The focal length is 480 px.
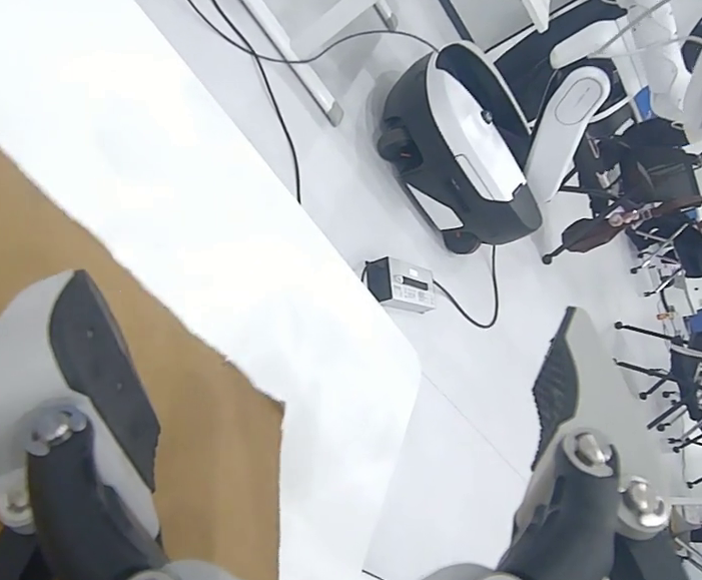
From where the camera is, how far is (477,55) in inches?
67.16

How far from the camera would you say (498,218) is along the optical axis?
167.5 cm

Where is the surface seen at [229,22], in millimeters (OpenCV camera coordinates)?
(-329, -727, 1267)

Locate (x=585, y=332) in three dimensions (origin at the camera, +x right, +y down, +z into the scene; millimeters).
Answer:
(54, 10, 112)

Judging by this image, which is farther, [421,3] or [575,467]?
[421,3]

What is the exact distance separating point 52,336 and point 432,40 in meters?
2.500

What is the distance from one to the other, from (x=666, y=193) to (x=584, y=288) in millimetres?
890

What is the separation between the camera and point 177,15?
113.2cm

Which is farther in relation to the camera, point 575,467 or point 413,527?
point 413,527

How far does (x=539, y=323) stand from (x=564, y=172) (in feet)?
3.184

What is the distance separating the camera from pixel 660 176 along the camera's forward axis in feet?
7.721

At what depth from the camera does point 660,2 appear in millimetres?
1035

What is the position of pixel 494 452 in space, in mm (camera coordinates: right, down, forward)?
(556, 632, 1877)

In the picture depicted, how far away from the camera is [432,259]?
1.816m

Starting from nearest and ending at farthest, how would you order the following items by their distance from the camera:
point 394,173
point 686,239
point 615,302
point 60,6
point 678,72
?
point 60,6, point 678,72, point 394,173, point 615,302, point 686,239

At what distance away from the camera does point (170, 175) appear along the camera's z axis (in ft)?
1.071

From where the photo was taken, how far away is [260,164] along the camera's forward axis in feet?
1.303

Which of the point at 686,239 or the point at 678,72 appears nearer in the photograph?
the point at 678,72

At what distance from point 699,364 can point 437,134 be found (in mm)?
3069

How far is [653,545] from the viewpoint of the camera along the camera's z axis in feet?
0.260

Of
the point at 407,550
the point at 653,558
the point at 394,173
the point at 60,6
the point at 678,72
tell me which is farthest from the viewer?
the point at 394,173

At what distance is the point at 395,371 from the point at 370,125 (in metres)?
1.379

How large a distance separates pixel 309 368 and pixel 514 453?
183.8 cm
